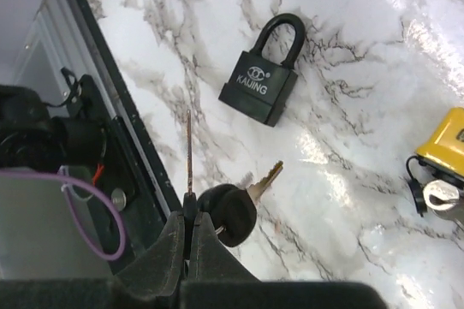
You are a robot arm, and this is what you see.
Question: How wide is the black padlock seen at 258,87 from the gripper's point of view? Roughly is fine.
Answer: Around 2in.

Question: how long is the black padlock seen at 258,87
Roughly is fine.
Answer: Around 3in.

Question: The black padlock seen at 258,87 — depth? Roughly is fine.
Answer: Around 11in.

